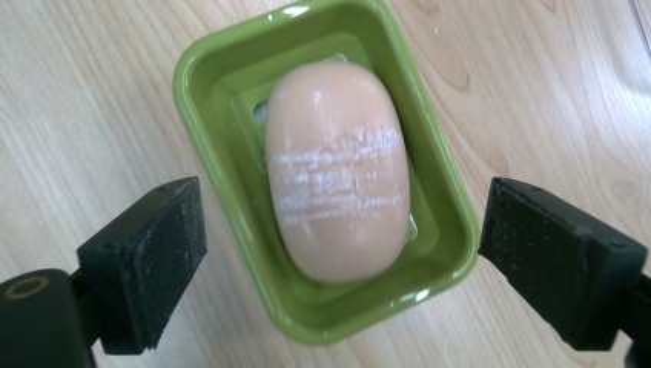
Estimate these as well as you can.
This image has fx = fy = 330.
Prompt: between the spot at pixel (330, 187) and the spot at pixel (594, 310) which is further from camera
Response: the spot at pixel (330, 187)

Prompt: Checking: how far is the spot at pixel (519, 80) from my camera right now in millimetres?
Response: 176 millimeters

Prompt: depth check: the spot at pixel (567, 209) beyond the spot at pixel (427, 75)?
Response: no

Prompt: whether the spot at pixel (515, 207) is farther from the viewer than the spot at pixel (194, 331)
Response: no

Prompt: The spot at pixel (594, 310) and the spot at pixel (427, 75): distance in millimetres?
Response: 133 millimeters

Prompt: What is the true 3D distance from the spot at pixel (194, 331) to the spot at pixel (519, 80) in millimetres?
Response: 209 millimeters

